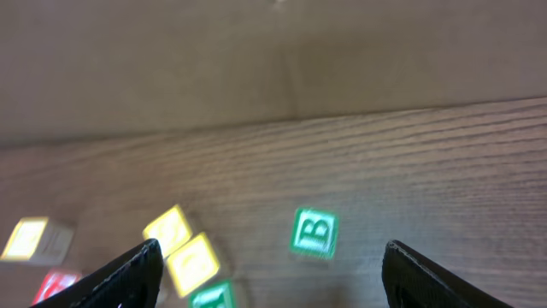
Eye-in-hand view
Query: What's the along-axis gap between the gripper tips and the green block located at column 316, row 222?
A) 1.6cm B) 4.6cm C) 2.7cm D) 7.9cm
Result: D
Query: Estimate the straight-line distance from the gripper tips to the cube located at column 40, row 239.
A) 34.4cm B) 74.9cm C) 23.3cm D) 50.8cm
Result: C
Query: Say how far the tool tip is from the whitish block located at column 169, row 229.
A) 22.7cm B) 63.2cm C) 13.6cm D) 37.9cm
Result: C
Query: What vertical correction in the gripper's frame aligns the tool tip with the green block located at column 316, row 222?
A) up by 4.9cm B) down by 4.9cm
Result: B
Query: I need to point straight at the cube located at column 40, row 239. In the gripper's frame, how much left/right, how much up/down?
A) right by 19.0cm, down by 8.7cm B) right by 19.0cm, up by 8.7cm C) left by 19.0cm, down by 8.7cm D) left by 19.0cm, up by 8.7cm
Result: C
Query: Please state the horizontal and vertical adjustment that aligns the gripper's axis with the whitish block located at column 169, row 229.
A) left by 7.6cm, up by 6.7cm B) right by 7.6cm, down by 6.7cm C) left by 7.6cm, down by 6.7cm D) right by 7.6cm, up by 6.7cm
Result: C
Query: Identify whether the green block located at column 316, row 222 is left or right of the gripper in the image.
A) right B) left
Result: A
